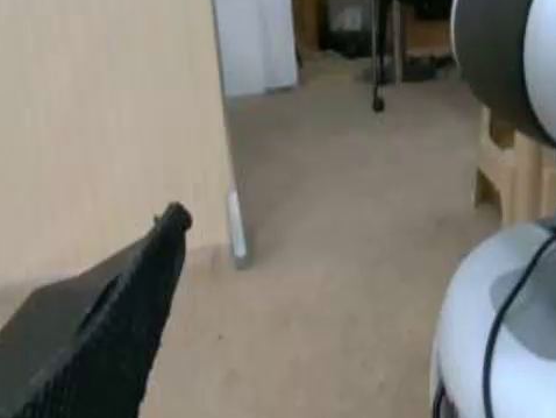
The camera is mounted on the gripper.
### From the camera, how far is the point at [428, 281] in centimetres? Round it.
120

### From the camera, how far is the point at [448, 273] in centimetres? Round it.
122

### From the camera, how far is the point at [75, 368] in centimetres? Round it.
9

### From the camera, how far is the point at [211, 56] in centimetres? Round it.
139

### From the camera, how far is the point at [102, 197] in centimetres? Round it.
144

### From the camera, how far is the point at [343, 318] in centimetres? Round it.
113

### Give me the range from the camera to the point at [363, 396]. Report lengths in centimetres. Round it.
92

